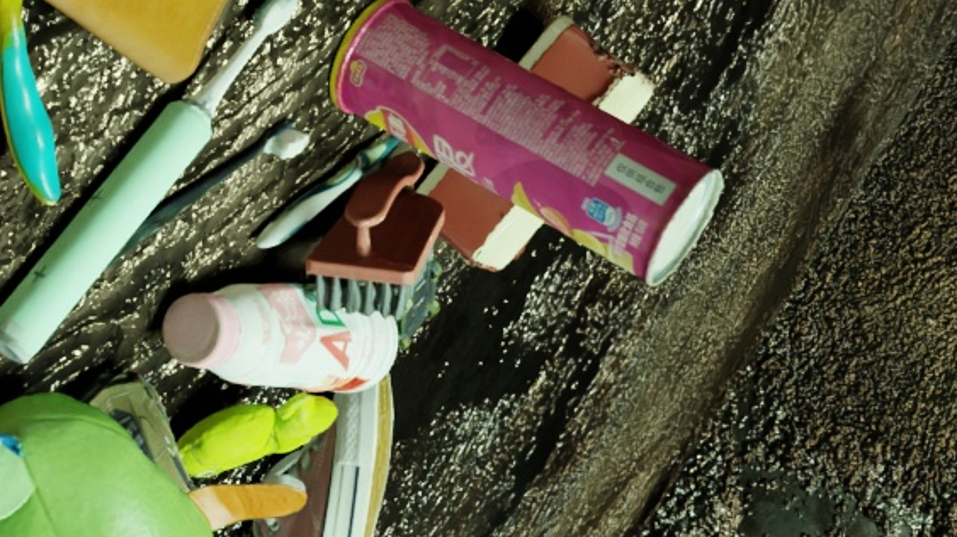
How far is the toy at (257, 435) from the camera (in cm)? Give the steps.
Edges: (180, 455), (337, 406)
True span across the line of sight ≈ 10.1 cm
Span in the image = sqrt((337 - 180)^2 + (455 - 406)^2) = 164 px
Focal length ≈ 1560 px
Depth = focal length * true span / span in the image = 1560 * 10.1 / 164 = 96.1 cm
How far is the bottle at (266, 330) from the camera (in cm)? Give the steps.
Edges: (162, 326), (398, 345)
True span across the line of sight ≈ 14.0 cm
Span in the image = sqrt((398 - 162)^2 + (345 - 326)^2) = 237 px
Depth = focal length * true span / span in the image = 1560 * 14.0 / 237 = 92.2 cm
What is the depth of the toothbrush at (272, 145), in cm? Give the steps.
Edges: (119, 255), (304, 131)
True span across the line of sight ≈ 11.4 cm
Span in the image = sqrt((304 - 119)^2 + (255 - 131)^2) = 223 px
Depth = focal length * true span / span in the image = 1560 * 11.4 / 223 = 79.7 cm
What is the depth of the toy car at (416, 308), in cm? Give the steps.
Edges: (442, 268), (399, 346)
True span across the line of sight ≈ 6.2 cm
Span in the image = sqrt((442 - 399)^2 + (346 - 268)^2) = 89 px
Depth = focal length * true span / span in the image = 1560 * 6.2 / 89 = 108.7 cm
